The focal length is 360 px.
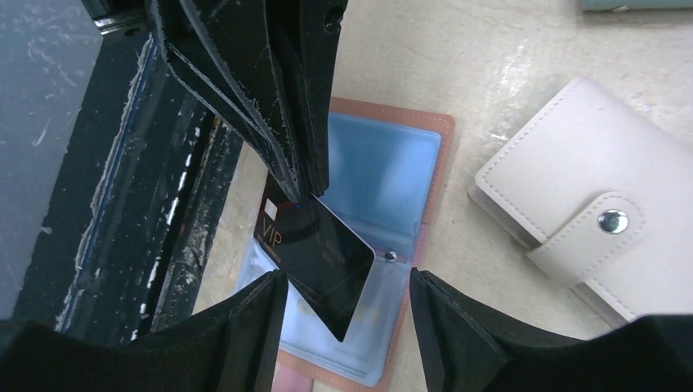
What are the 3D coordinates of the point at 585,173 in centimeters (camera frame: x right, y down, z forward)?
(9.9, -1.1, 14.9)

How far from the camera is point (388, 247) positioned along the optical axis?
19.1 centimetres

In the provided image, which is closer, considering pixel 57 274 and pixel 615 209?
pixel 615 209

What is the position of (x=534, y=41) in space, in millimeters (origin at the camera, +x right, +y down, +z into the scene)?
(98, -85, 188)

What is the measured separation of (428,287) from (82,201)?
27.0 cm

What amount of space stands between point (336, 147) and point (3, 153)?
29.2cm

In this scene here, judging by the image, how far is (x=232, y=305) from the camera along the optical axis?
99 mm

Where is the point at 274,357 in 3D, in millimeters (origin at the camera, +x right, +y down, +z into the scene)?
(-26, 53, 120)

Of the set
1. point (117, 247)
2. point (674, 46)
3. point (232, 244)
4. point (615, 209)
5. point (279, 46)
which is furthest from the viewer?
point (117, 247)

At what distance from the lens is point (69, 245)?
0.851 feet

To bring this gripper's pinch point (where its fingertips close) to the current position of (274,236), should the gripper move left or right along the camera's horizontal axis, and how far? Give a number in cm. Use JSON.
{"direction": "left", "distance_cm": 4.0}

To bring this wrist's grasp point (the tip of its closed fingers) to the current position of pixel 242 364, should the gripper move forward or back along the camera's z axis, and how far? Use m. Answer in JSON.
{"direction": "back", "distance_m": 0.061}

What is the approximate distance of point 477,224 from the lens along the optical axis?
0.614 ft

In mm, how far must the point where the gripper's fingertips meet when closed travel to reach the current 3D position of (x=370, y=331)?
49

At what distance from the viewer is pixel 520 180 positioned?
156 millimetres

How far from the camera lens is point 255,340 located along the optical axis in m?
0.097

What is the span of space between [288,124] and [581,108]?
0.125 m

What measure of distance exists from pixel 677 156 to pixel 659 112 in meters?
0.038

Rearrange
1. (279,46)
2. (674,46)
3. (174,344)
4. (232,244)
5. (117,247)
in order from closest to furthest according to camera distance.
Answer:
(174,344)
(279,46)
(674,46)
(232,244)
(117,247)

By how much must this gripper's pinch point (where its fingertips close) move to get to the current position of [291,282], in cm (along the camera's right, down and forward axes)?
(-2.9, 0.6, 3.4)

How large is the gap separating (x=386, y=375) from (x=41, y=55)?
0.363 meters

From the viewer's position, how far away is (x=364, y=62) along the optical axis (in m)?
0.215

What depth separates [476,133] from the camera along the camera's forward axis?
0.192m

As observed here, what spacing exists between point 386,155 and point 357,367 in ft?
0.370

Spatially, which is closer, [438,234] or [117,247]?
[438,234]

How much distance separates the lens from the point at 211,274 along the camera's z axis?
0.760 ft

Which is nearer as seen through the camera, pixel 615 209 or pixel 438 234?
pixel 615 209
